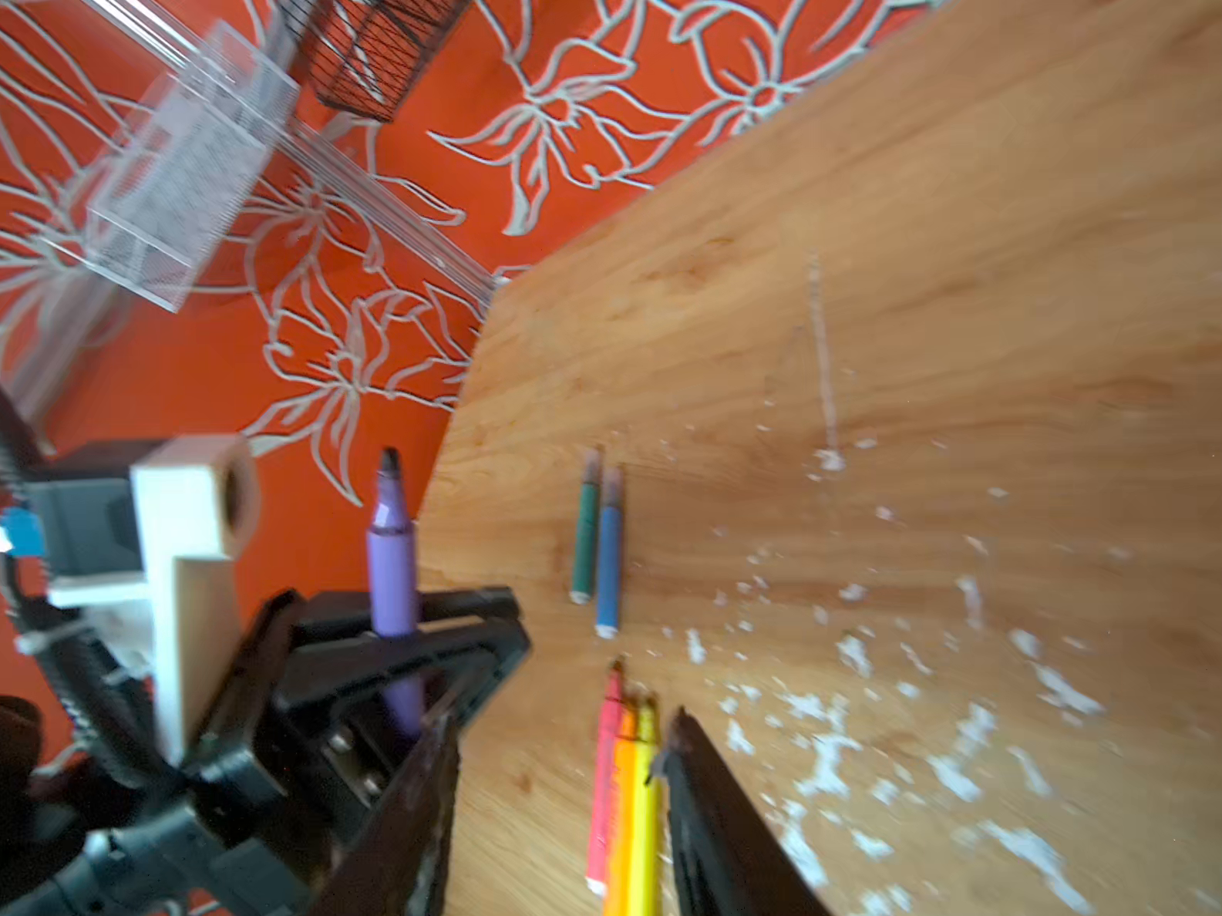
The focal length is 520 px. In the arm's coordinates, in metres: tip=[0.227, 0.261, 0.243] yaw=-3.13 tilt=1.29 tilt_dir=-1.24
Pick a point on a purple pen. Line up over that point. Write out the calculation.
Purple pen: pixel (392, 531)
Going straight down, the gripper lands at: (962, 825)
Offset right in the picture ≈ -0.068 m
Offset up in the picture ≈ 0.067 m
Picture right, in the arm's axes = (cos(yaw), sin(yaw)) = (cos(-3.13), sin(-3.13)) = (-1.000, -0.012)
Picture up, in the arm's axes = (-sin(yaw), cos(yaw)) = (0.012, -1.000)
Move = offset right × picture right + offset up × picture up = -0.068 × (-1.000, -0.012) + 0.067 × (0.012, -1.000) = (0.069, -0.066) m
Target = tip + move = (0.227, 0.261) + (0.069, -0.066) = (0.296, 0.195) m
Length of the move = √(0.069² + (-0.066)²) = 0.095 m
Already lined up (within 0.02 m)? 0.095 ≥ 0.02, so no
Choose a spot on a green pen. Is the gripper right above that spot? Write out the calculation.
Green pen: pixel (582, 580)
Going straight down, the gripper lands at: (962, 825)
Offset right in the picture ≈ -0.198 m
Offset up in the picture ≈ 0.167 m
Picture right, in the arm's axes = (cos(yaw), sin(yaw)) = (cos(-3.13), sin(-3.13)) = (-1.000, -0.012)
Picture up, in the arm's axes = (-sin(yaw), cos(yaw)) = (0.012, -1.000)
Move = offset right × picture right + offset up × picture up = -0.198 × (-1.000, -0.012) + 0.167 × (0.012, -1.000) = (0.200, -0.165) m
Target = tip + move = (0.227, 0.261) + (0.200, -0.165) = (0.427, 0.096) m
Length of the move = √(0.200² + (-0.165)²) = 0.259 m
Lined up (within 0.02 m)? 0.259 ≥ 0.02, so no
